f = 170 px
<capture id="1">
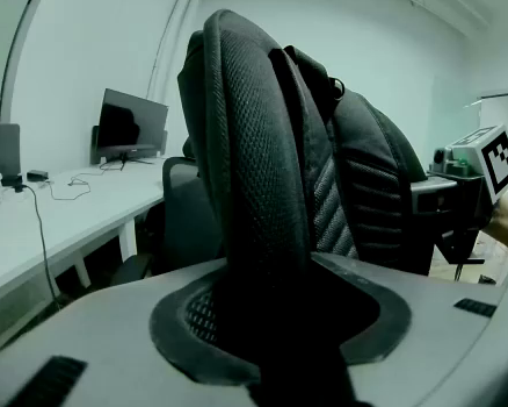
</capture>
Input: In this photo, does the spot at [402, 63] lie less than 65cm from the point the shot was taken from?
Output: no
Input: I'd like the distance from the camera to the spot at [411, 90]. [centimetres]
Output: 142cm
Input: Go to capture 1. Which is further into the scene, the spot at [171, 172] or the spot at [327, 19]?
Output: the spot at [327, 19]
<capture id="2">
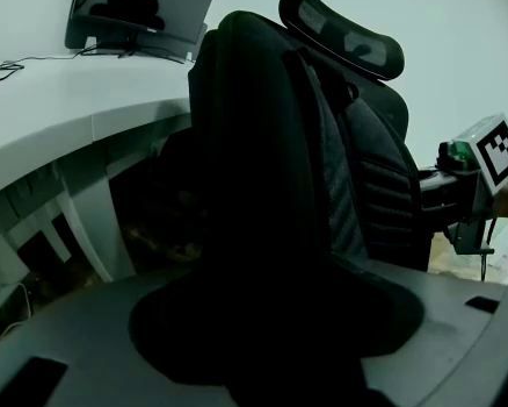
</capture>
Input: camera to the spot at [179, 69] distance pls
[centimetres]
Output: 44cm
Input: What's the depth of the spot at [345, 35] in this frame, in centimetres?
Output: 28cm
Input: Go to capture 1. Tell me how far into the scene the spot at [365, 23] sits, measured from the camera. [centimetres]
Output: 122cm
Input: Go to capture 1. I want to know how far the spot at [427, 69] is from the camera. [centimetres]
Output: 126cm
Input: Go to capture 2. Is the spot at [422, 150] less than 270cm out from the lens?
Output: yes
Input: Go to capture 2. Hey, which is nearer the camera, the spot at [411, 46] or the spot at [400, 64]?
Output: the spot at [400, 64]
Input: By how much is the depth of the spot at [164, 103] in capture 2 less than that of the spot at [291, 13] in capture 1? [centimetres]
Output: 116cm
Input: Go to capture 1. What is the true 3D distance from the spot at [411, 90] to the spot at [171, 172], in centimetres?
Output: 283cm
